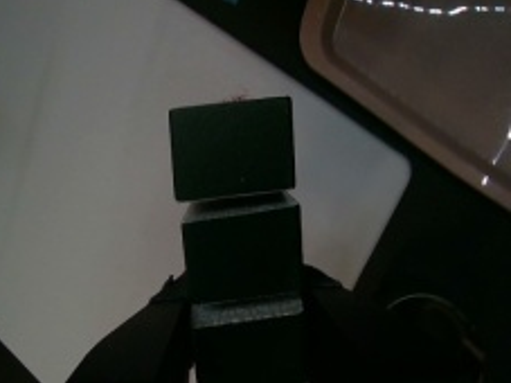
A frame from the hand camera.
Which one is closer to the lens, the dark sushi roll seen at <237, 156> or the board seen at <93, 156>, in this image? The dark sushi roll
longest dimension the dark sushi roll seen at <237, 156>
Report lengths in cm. Roughly 3.5 cm
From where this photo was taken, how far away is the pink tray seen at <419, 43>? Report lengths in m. Roughly 0.194 m
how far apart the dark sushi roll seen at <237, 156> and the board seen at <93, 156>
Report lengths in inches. Roughly 8.4 in
